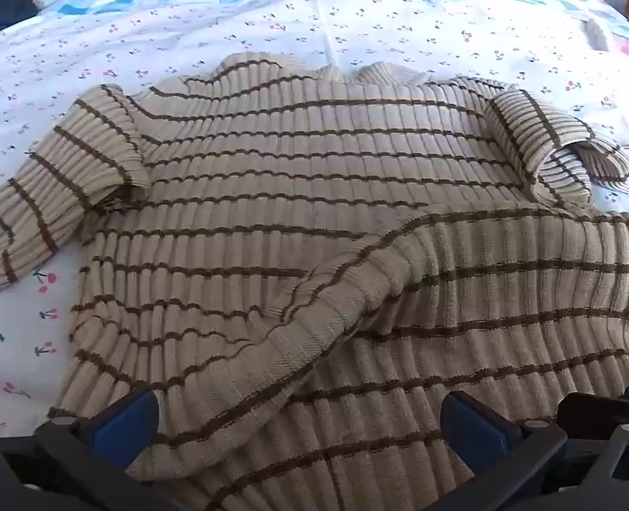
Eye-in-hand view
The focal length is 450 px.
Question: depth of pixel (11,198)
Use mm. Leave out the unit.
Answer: 236

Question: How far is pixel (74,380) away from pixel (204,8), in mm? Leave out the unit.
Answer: 622

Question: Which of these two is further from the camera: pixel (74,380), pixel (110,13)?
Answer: pixel (110,13)

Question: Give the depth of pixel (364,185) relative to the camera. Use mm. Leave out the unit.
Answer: 276

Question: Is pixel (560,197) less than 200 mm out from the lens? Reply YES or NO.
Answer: NO

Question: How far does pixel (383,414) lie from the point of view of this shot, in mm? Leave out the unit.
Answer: 173

